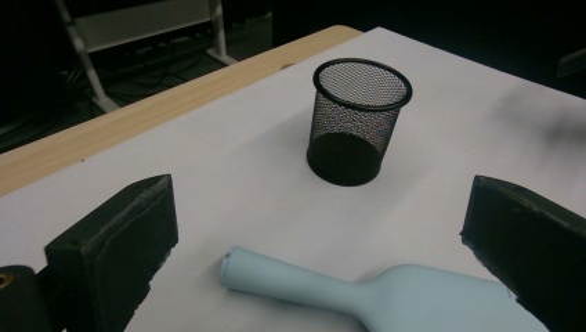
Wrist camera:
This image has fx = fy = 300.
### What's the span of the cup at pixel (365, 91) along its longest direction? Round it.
Around 13 centimeters long.

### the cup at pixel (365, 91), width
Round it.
7 centimeters or so.

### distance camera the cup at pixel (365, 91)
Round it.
I'd say 32 centimeters.

